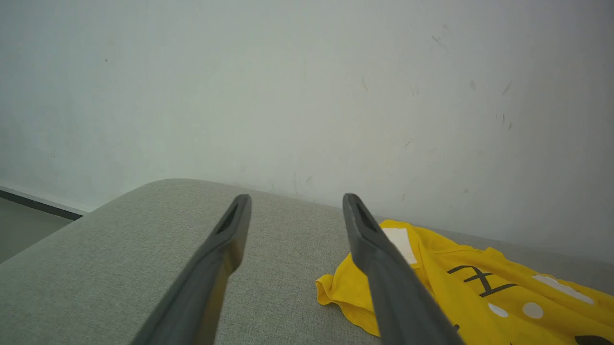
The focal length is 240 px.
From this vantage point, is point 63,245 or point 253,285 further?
point 63,245

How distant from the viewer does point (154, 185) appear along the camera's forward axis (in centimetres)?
48.3

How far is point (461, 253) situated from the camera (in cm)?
31.4

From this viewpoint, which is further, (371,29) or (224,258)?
(371,29)

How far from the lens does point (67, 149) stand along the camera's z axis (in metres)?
0.73

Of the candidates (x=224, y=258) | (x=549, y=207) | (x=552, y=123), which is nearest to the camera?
(x=224, y=258)

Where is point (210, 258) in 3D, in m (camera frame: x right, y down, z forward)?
(-0.030, 0.028, 0.073)

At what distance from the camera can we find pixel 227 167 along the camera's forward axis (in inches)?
25.01

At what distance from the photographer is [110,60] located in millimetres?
589

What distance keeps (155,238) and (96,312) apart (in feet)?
0.36

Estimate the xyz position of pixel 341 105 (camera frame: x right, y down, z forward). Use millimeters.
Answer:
(76, -133, 518)

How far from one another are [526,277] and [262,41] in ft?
1.90

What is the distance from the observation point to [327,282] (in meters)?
0.25

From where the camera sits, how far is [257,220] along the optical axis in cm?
37.9

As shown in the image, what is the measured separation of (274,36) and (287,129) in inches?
7.74

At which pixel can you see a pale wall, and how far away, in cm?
(307, 96), 52.6 cm

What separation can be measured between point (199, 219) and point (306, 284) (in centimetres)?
19.8

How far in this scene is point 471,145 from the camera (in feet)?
1.62

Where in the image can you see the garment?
[431,253]
